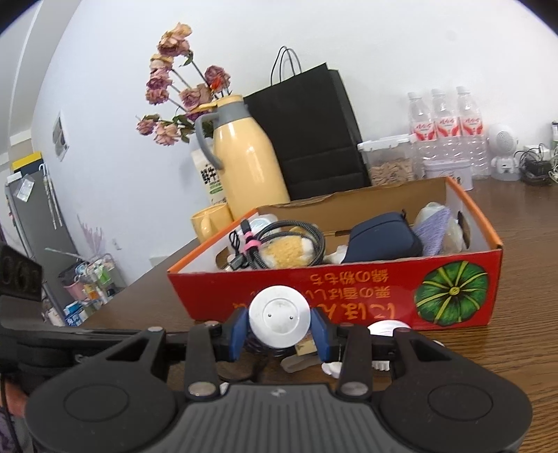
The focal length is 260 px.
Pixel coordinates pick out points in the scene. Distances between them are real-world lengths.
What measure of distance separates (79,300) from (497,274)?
2.61m

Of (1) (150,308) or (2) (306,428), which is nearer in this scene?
(2) (306,428)

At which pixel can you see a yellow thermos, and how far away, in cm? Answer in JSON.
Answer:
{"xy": [244, 163], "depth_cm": 52.0}

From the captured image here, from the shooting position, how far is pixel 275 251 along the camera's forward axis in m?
0.29

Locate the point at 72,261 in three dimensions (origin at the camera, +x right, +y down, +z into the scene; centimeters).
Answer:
(-211.1, 9.9, 201.8)

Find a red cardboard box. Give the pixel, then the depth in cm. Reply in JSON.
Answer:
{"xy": [314, 289], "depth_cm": 20.4}

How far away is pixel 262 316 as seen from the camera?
0.13 meters

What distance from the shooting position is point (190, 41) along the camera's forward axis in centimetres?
65.1

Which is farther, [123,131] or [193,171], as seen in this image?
[123,131]

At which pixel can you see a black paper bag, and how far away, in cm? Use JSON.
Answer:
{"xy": [307, 129], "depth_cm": 56.0}

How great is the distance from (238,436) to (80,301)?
2553mm

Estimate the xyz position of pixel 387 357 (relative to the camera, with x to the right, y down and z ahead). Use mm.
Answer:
(40, 40, 85)

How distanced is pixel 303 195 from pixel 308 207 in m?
0.23

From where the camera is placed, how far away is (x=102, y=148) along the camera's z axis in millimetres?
1151

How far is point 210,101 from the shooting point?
56.7 centimetres

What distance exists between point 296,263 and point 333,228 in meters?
0.17

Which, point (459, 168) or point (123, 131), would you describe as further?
point (123, 131)

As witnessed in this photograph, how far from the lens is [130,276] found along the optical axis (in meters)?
1.61

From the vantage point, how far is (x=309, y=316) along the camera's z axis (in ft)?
0.42

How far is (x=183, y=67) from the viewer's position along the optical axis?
710 millimetres
